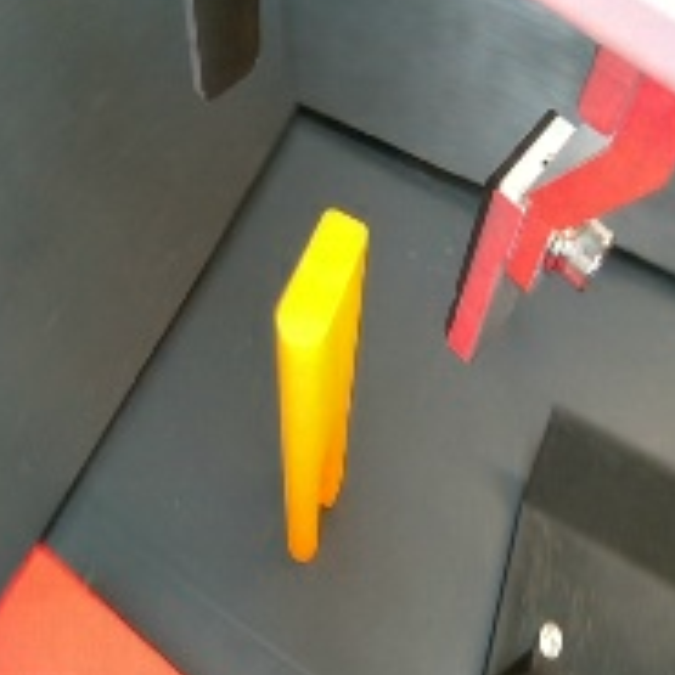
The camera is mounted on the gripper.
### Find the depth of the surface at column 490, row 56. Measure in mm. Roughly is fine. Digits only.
370

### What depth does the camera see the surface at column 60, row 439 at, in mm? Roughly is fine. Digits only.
281

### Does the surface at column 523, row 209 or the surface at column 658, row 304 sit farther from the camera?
surface at column 658, row 304

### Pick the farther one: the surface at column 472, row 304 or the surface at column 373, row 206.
surface at column 373, row 206

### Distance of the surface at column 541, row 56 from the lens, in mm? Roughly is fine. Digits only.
362

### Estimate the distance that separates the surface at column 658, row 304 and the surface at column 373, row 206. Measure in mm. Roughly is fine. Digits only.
181

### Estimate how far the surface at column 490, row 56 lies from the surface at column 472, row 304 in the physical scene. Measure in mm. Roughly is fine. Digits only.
292

